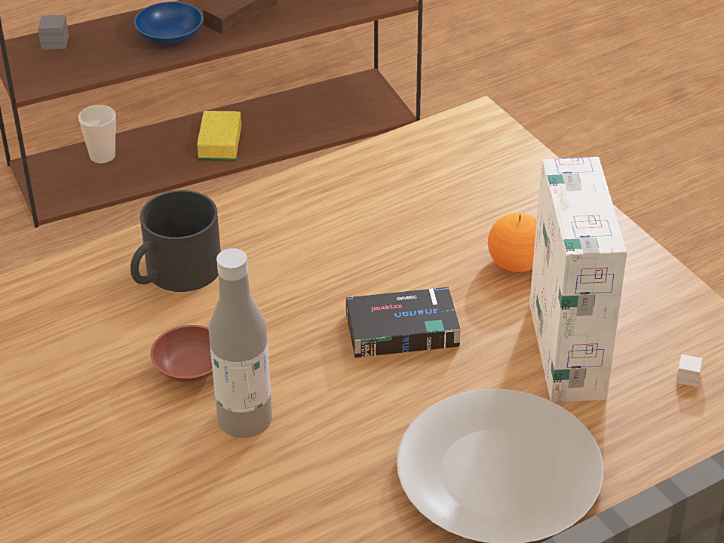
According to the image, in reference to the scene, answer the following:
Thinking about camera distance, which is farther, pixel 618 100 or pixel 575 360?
pixel 618 100

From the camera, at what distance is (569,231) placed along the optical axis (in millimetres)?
1616

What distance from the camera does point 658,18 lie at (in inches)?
135.33

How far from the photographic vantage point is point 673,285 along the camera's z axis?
1876mm

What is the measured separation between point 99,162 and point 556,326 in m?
1.57

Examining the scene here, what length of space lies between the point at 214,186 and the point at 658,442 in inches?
58.48

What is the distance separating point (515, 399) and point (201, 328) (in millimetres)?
366

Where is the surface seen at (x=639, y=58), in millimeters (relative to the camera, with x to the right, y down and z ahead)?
(587, -451, 3320)

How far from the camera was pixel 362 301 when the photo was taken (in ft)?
5.96

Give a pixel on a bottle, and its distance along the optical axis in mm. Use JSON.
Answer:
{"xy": [239, 352], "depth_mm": 1611}

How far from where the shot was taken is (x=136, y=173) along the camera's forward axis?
3017 mm

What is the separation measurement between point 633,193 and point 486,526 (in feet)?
4.92

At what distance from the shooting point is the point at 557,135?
3.12m

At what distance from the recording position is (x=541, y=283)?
1753 mm

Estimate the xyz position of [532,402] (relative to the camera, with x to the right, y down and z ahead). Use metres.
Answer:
(0.186, 0.143, 1.709)

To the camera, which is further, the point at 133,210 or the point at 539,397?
the point at 133,210

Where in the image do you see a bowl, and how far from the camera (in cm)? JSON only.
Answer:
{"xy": [183, 353], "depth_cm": 178.9}

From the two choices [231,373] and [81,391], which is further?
[81,391]

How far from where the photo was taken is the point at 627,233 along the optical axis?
6.397 feet
